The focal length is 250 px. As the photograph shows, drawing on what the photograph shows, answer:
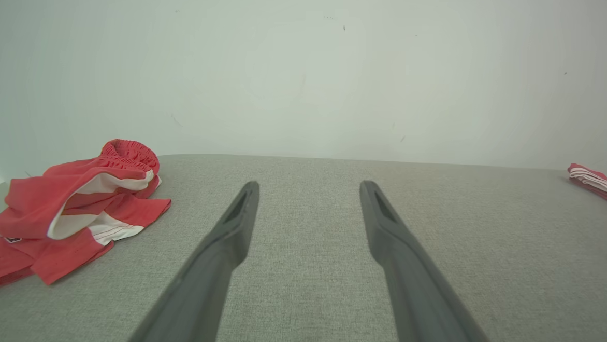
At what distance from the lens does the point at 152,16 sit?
1.737 ft

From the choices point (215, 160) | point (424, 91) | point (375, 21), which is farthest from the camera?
point (424, 91)

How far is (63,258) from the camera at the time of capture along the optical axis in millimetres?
220

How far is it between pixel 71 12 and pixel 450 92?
2.858 ft

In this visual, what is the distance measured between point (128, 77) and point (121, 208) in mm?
439

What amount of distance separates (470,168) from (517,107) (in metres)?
0.301

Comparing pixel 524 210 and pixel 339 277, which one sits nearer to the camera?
pixel 339 277

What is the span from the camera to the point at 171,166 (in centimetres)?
43.7

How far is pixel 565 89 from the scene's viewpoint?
59.4 centimetres

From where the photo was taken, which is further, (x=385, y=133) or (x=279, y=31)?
(x=385, y=133)

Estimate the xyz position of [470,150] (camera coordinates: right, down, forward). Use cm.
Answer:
(44.9, -5.6, 65.9)

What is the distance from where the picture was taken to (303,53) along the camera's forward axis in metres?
0.564

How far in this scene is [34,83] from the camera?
0.574 metres

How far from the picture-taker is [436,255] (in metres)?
0.256

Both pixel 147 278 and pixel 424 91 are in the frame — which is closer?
pixel 147 278

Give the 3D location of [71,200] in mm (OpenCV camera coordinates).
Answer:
(-219, 28, 227)

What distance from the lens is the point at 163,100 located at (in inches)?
23.53

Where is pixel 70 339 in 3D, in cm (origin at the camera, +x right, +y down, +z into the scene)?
(-18.0, 12.9, 17.6)

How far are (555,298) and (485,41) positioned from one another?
1.850ft

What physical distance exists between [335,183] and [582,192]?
1.474 feet

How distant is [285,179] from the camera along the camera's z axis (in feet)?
1.271

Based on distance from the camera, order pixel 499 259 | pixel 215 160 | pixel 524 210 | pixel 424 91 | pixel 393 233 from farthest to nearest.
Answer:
pixel 424 91 > pixel 215 160 > pixel 524 210 > pixel 499 259 > pixel 393 233

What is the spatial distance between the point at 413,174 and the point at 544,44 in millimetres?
495
